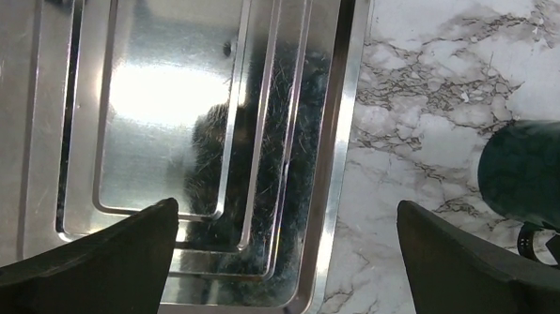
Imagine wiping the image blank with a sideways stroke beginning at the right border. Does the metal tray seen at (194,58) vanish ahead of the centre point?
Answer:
No.
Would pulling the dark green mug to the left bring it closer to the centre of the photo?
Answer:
Yes.
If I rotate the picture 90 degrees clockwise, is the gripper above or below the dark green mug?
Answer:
Above.
